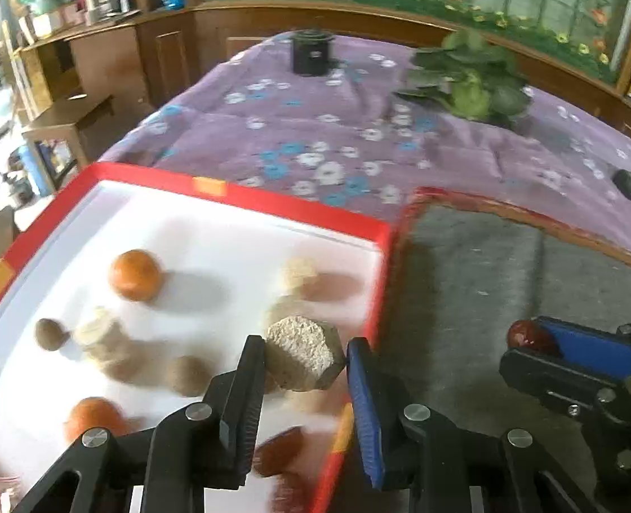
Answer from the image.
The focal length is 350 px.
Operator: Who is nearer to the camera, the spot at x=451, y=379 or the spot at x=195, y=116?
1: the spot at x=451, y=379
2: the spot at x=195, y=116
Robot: 1
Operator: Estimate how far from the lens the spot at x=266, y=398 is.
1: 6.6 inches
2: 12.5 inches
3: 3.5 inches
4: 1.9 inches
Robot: 1
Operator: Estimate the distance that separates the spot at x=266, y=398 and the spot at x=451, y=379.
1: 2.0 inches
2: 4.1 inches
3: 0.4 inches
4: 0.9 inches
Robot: 2
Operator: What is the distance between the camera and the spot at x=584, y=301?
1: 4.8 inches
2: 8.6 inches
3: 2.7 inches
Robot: 2
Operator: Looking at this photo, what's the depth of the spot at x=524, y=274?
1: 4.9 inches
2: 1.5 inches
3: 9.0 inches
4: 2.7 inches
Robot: 3
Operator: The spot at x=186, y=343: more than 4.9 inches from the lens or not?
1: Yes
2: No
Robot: 1
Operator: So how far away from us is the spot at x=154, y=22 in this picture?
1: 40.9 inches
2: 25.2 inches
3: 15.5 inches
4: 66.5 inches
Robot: 1
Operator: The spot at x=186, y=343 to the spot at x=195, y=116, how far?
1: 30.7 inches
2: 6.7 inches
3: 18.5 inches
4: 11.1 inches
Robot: 4
